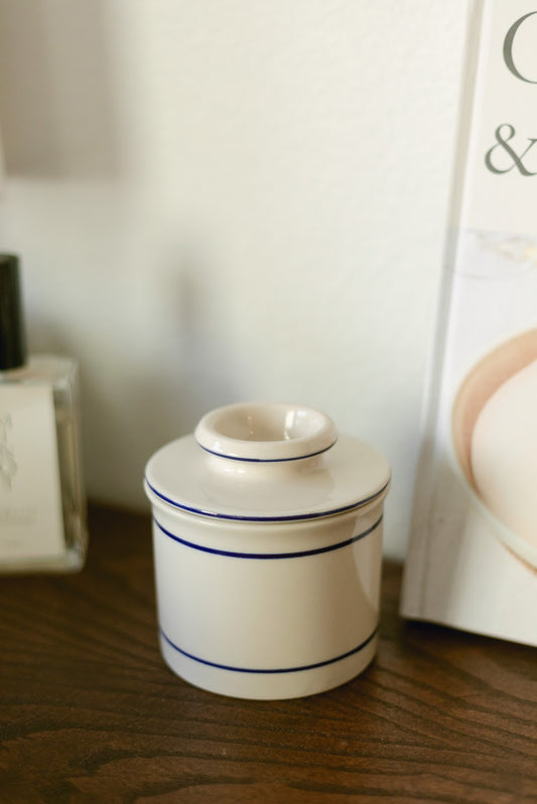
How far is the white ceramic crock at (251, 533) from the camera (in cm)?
41.5
